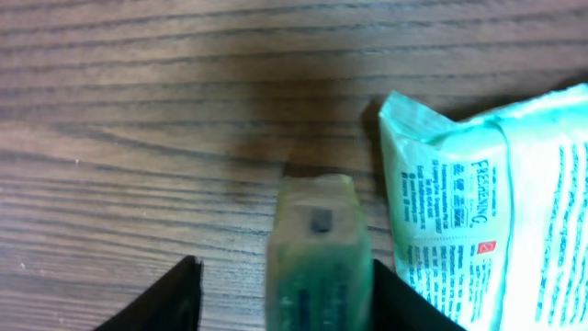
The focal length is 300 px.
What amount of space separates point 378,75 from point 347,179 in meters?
0.039

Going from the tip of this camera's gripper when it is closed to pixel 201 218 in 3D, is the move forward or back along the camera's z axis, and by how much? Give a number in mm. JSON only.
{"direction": "forward", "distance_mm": 28}

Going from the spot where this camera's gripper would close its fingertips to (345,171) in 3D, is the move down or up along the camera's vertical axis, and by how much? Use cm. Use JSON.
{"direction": "up", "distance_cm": 3.2}

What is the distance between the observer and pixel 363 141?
109 mm

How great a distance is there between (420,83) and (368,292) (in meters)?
0.070

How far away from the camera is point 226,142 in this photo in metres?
0.112

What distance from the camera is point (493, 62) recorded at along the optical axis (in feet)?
0.322

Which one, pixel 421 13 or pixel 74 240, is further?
pixel 74 240

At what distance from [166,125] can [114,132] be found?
0.022 meters

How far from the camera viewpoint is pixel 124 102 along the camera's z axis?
111mm

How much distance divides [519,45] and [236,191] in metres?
0.110

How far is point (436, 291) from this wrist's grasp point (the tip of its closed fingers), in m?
0.050

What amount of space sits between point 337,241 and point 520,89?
8.5 cm

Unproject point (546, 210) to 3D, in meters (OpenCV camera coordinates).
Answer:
(0.071, 0.013, 0.082)

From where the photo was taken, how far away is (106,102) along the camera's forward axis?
111 millimetres

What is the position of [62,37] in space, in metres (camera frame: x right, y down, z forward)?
(-0.081, -0.045, 0.105)

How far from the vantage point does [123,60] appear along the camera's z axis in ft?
0.348

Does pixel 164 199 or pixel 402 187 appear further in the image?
pixel 164 199

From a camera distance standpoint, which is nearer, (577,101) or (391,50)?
(577,101)

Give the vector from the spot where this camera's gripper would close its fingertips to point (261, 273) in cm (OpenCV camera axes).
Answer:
(-1.3, 1.3, 3.4)

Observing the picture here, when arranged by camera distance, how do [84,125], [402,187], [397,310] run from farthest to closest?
1. [84,125]
2. [402,187]
3. [397,310]

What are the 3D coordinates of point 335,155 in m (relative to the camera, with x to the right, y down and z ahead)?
(0.016, -0.003, 0.111)

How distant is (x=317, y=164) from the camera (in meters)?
0.113

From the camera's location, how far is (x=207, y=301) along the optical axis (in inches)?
5.34

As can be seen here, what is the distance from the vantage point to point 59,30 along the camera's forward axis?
104 mm

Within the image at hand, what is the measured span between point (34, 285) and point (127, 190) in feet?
0.242

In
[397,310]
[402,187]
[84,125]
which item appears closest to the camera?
[397,310]
